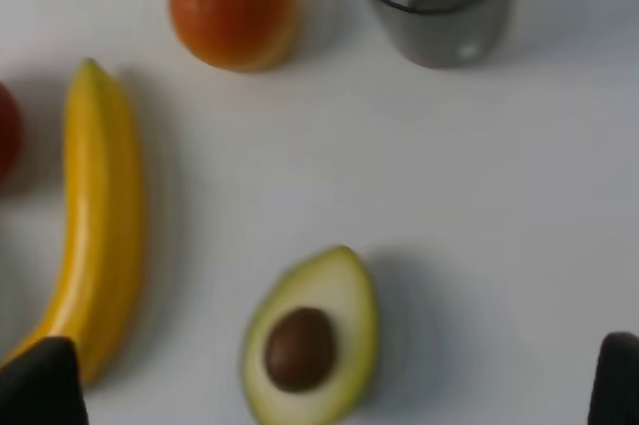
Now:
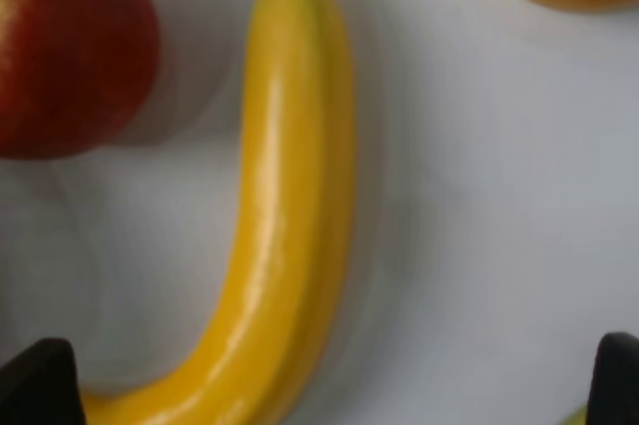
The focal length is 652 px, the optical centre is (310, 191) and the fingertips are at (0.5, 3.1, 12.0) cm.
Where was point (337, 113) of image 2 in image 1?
[117, 144]
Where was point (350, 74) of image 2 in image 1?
[127, 123]
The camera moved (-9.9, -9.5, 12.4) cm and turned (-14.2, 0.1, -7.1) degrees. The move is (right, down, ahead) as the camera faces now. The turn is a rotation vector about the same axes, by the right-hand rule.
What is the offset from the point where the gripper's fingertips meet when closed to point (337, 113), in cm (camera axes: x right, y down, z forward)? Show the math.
Match in image 1: (117, 144)
Lens distortion: small
Corrected for the turn = (117, 144) rotated by (14.2, -0.1, 7.1) degrees = (123, -50)
Parallax in x = 123 − 337 = -214 px
Pixels from centre = 123 − 310 = -187 px
Depth = (focal length × move right − pixels from centre × move ahead) / parallax = (652 × (-9.9) − (-187) × 12.4) / (-214) = (-6454.8 − (-2318.8)) / (-214) = -4136 / (-214) = 19.3 cm
Right of the camera = (x − centre x) × depth / focal length = (337 − 310) × 19.3 / 652 = 0.8 cm
Down from the camera = (y − centre y) × depth / focal length = (113 − 191) × 19.3 / 652 = -2.3 cm
Offset = (right, down, depth) − fingertips = (0.8, -2.3, 19.3) − (0.5, 3.1, 12.0) = (0.3, -5.4, 7.3) cm
Between the fingers? no
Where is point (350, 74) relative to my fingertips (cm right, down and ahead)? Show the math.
Match in image 1: (127, 123)
Lens distortion: small
Corrected for the turn = (127, 123) rotated by (14.2, -0.1, 7.1) degrees = (135, -72)
Parallax in x = 135 − 350 = -215 px
Pixels from centre = 135 − 310 = -175 px
Depth = (focal length × move right − pixels from centre × move ahead) / parallax = (652 × (-9.9) − (-175) × 12.4) / (-215) = (-6454.8 − (-2170)) / (-215) = -4284.8 / (-215) = 19.9 cm
Right of the camera = (x − centre x) × depth / focal length = (350 − 310) × 19.9 / 652 = 1.2 cm
Down from the camera = (y − centre y) × depth / focal length = (74 − 191) × 19.9 / 652 = -3.6 cm
Offset = (right, down, depth) − fingertips = (1.2, -3.6, 19.9) − (0.5, 3.1, 12.0) = (0.7, -6.7, 7.9) cm
Between the fingers? no
